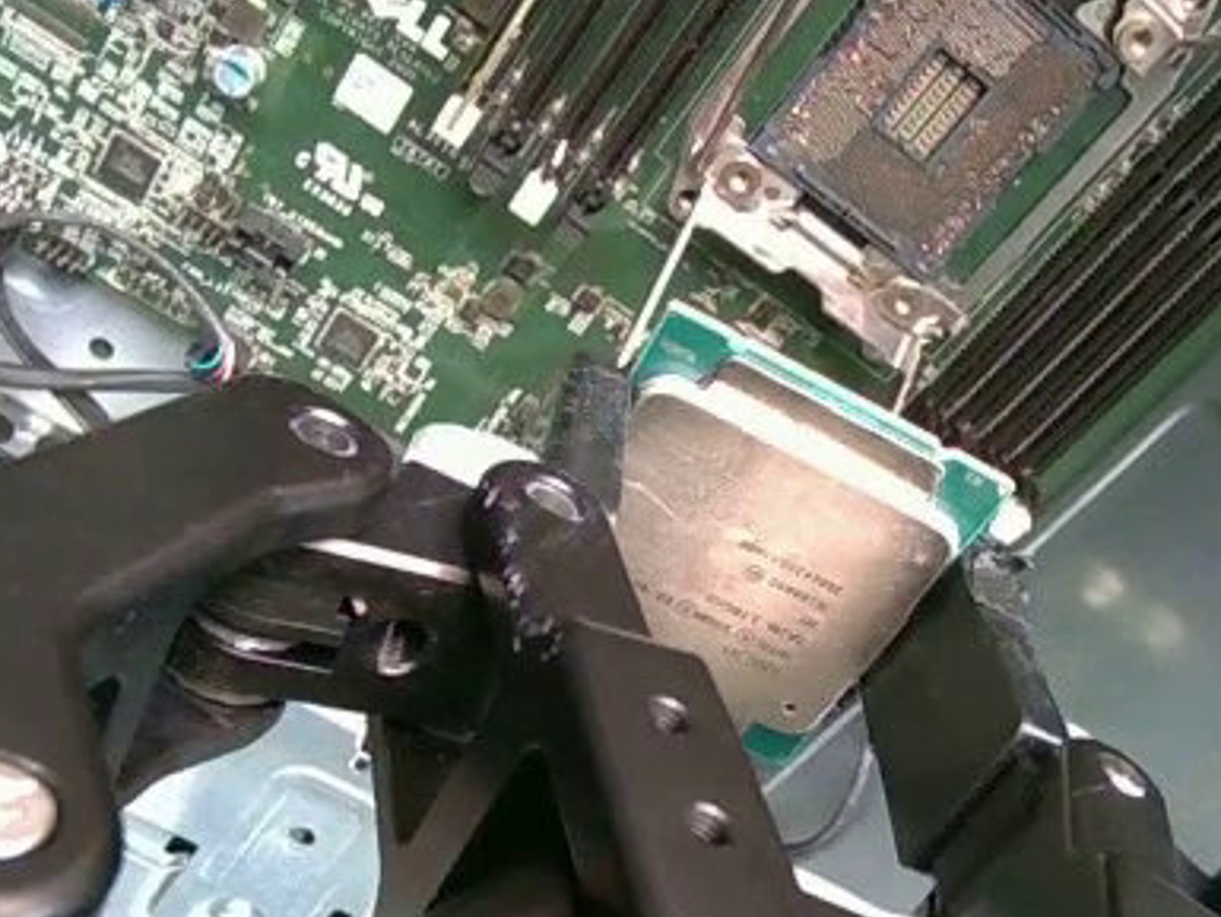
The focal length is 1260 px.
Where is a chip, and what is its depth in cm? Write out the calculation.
Pixel: (962, 71)
Edge pixels: (847, 27), (1019, 173)
Size in the image = √((1019 − 847)² + (173 − 27)²) = 226 px
True size ≈ 4.8 cm
Distance = focal length × true size ÷ size in the image = 1260 × 4.8 ÷ 226 = 26.8 cm
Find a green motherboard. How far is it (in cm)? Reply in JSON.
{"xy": [420, 90], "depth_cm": 26.2}
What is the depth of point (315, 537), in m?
0.102
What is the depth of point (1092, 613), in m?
0.286
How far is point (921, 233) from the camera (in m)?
0.275
